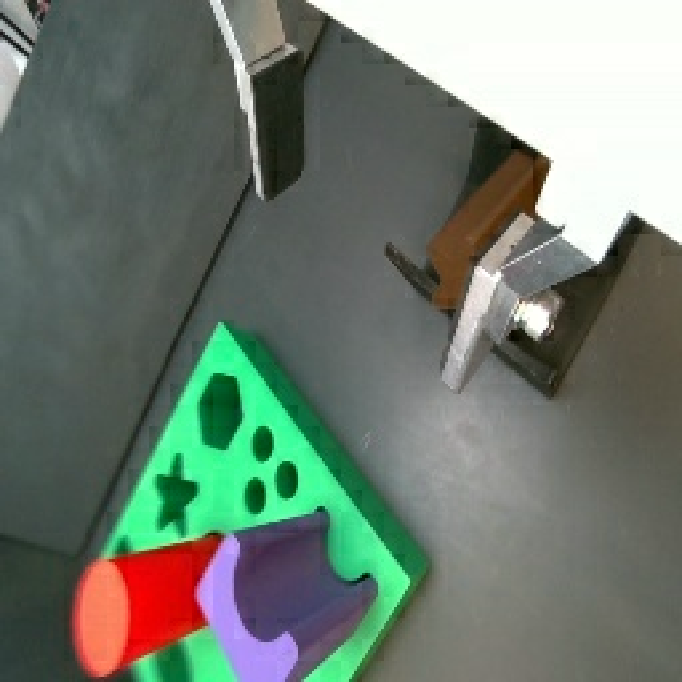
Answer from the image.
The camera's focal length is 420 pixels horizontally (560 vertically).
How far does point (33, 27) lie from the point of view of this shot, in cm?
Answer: 50cm
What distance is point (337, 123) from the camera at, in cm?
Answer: 41cm
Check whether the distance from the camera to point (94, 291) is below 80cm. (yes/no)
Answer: yes
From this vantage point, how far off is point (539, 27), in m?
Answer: 0.07m
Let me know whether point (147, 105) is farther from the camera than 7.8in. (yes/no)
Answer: yes
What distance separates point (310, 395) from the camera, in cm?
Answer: 38cm
